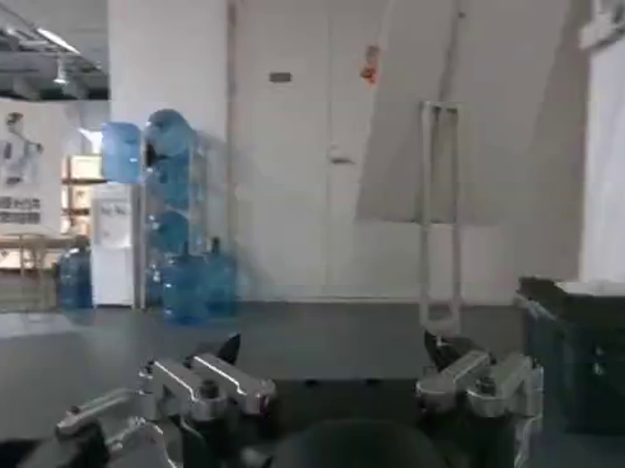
Question: What is the depth value of the spot at pixel (489,243)? Reply in plain English.
Answer: Approximately 3.06m.

Question: Can you tell how far the spot at pixel (269,356) is from the camera? Reply in plain English.
Answer: Estimated at 2.06m.

Question: How far off is the spot at pixel (203,239) from whoever took this picture? Reply in plain English.
Answer: The spot at pixel (203,239) sits about 3.20m away.

Question: ok so the spot at pixel (397,205) and the spot at pixel (45,154), which one is further away from the camera in this shot
Reply in plain English.
Answer: The spot at pixel (45,154) is farther.

